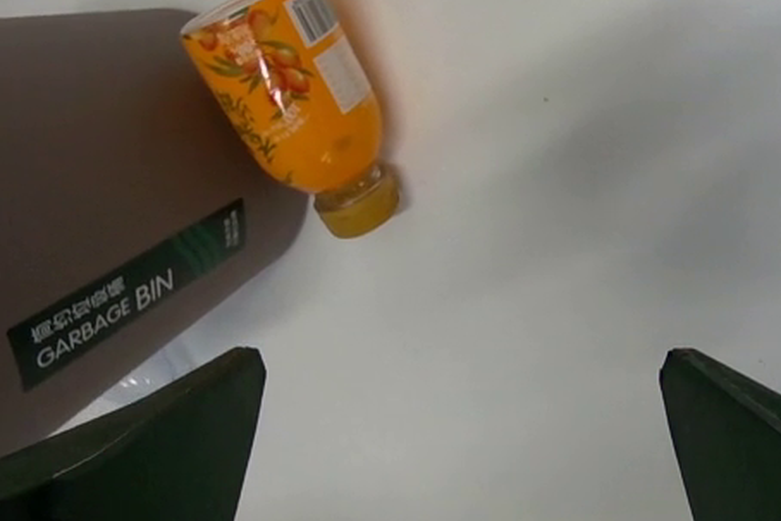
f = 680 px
<question>how far forward along the approach axis is the orange bottle relative to the finger tips
Measure in metres. Round it. Answer in JSON.</question>
<answer>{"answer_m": 0.16}</answer>
<question>Are the gripper and the orange bottle aligned to within 0.05 meters? Answer in JSON.</question>
<answer>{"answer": false}</answer>
